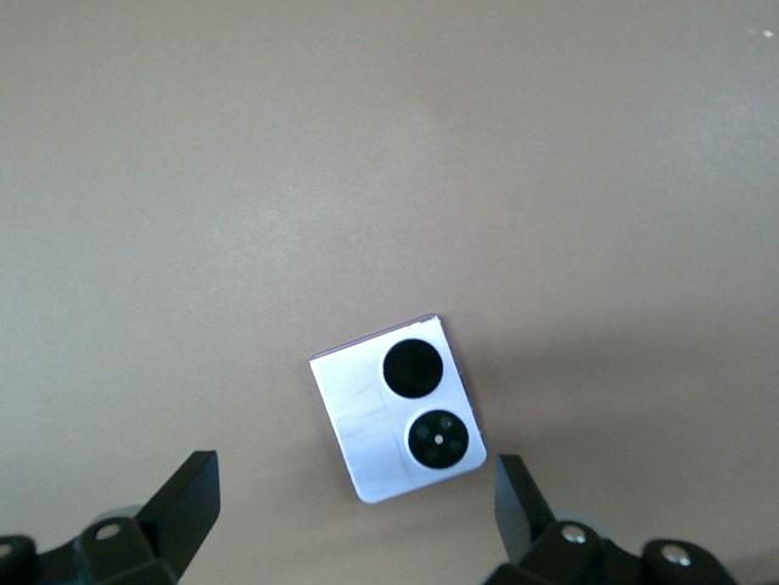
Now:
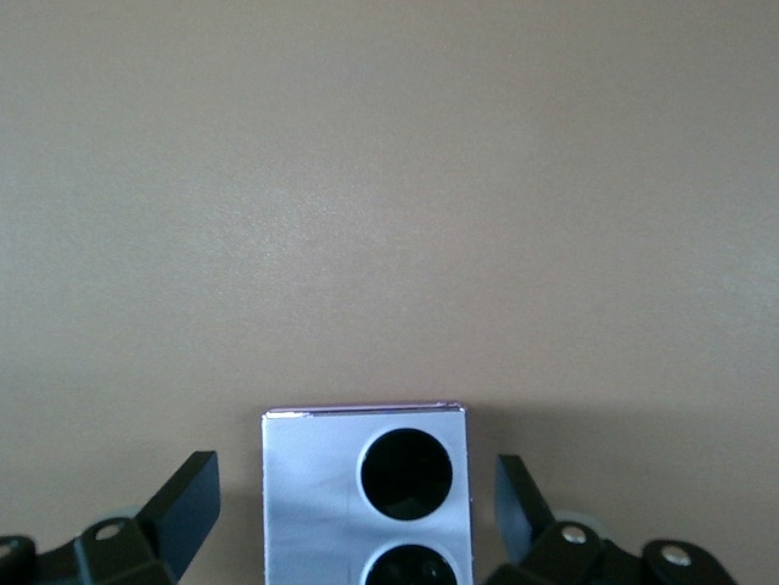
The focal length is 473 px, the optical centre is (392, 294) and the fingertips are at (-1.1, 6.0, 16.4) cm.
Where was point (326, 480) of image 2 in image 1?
[363, 388]
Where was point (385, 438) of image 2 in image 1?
[393, 350]
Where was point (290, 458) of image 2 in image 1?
[336, 382]
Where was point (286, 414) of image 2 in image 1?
[324, 355]
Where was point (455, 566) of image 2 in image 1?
[461, 415]
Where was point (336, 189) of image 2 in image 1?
[309, 198]
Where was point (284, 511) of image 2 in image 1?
[343, 415]
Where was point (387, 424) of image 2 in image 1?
[391, 340]
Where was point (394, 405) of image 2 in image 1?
[393, 327]
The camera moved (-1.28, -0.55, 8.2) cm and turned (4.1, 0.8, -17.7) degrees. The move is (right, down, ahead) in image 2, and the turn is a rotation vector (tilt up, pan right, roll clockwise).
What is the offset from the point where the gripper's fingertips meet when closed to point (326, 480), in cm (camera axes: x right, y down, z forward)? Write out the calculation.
Match in image 1: (363, 388)
Lens distortion: small
Corrected for the turn = (363, 388) rotated by (-4.1, -0.8, 17.7) degrees = (323, 409)
Shift in y = 409 - 480 = -71 px
Pixels from centre = 409 - 294 = 115 px
Depth = (focal length * move down - pixels from centre * move ahead) / shift = (473 * (-0.55) - 115 * 8.2) / (-71) = (-260.15 - 943) / (-71) = -1203.15 / (-71) = 16.9 cm
Right of the camera = (x - centre x) * depth / focal length = (326 - 392) * 16.9 / 473 = -2.4 cm
Down from the camera = (y - centre y) * depth / focal length = (480 - 294) * 16.9 / 473 = 6.6 cm
Offset = (right, down, depth) - fingertips = (-2.4, 6.6, 16.9) - (-1.1, 6.0, 16.4) = (-1.3, 0.6, 0.5) cm
Is that point where the fingertips would close? yes
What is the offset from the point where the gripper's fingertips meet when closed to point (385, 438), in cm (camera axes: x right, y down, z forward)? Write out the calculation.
Match in image 1: (393, 350)
Lens distortion: small
Corrected for the turn = (393, 350) rotated by (-4.1, -0.8, 17.7) degrees = (364, 381)
Shift in y = 381 - 438 = -57 px
Pixels from centre = 381 - 294 = 87 px
Depth = (focal length * move down - pixels from centre * move ahead) / shift = (473 * (-0.55) - 87 * 8.2) / (-57) = (-260.15 - 713.4) / (-57) = -973.55 / (-57) = 17.1 cm
Right of the camera = (x - centre x) * depth / focal length = (385 - 392) * 17.1 / 473 = -0.3 cm
Down from the camera = (y - centre y) * depth / focal length = (438 - 294) * 17.1 / 473 = 5.2 cm
Offset = (right, down, depth) - fingertips = (-0.3, 5.2, 17.1) - (-1.1, 6.0, 16.4) = (0.8, -0.8, 0.7) cm
Is that point where the fingertips would close? maybe
